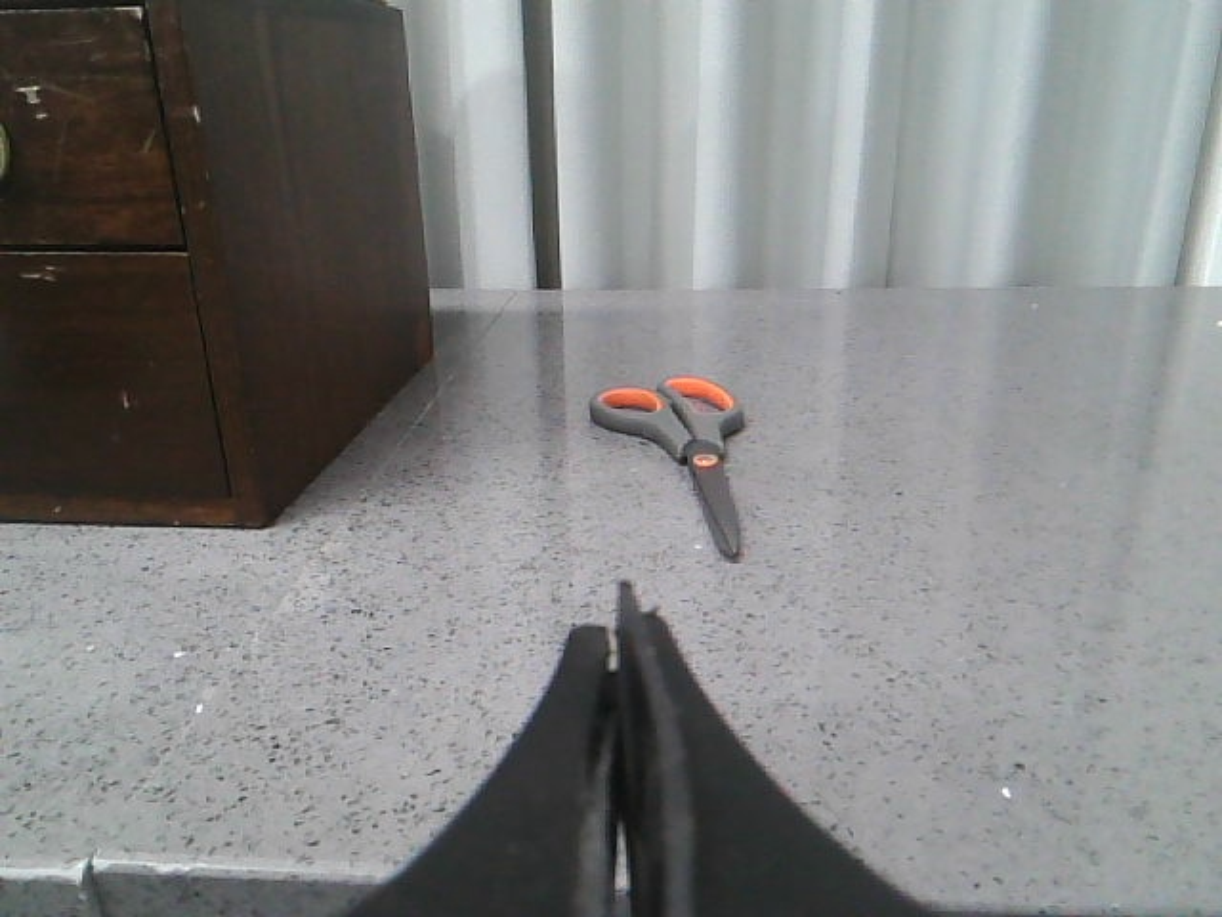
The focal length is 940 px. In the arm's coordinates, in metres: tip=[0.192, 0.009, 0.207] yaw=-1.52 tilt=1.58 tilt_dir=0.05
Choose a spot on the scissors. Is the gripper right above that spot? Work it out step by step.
Scissors: at (686, 436)
Where the gripper would land: below the picture
Error right in the picture ≈ 0.030 m
Error up in the picture ≈ 0.329 m
Picture right, in the arm's axes = (cos(yaw), sin(yaw)) = (cos(-1.52), sin(-1.52)) = (0.051, -0.999)
Picture up, in the arm's axes = (-sin(yaw), cos(yaw)) = (0.999, 0.051)
Move = error right × picture right + error up × picture up = 0.030 × (0.051, -0.999) + 0.329 × (0.999, 0.051) = (0.330, -0.013) m
Target = tip + move = (0.192, 0.009) + (0.330, -0.013) = (0.522, -0.004) m
Distance to move = √(0.330² + (-0.013)²) = 0.330 m
Lined up (within 0.02 m)? 0.330 ≥ 0.02, so no
